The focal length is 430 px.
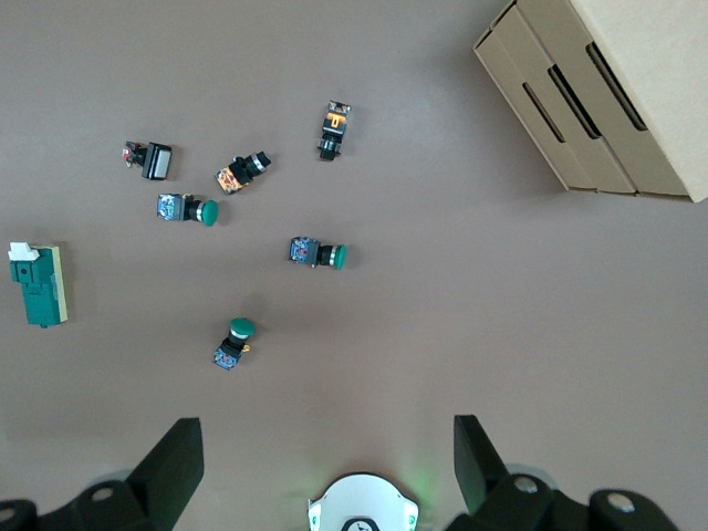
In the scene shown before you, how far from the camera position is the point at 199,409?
71.1cm

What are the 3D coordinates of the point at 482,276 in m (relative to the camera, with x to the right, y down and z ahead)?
(0.191, 0.013, 0.647)

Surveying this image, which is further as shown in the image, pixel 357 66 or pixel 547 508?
pixel 357 66

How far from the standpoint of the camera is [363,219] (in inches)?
24.94

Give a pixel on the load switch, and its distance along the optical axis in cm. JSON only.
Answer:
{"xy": [39, 285], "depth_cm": 63.1}

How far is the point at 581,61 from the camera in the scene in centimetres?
38.0

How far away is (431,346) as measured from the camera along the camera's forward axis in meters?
0.674

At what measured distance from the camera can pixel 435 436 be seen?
708mm

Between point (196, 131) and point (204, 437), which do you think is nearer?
point (196, 131)

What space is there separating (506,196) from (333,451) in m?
0.498

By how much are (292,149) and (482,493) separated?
1.853 ft

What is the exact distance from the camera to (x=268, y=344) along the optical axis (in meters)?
0.682

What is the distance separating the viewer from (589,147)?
1.550ft

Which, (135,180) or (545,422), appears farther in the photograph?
(545,422)

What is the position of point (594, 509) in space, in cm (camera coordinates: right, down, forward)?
(5.3, 5.4, 9.5)

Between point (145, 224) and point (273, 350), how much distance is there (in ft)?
0.903

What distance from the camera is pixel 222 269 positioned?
0.657 meters

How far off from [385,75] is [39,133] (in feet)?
1.674
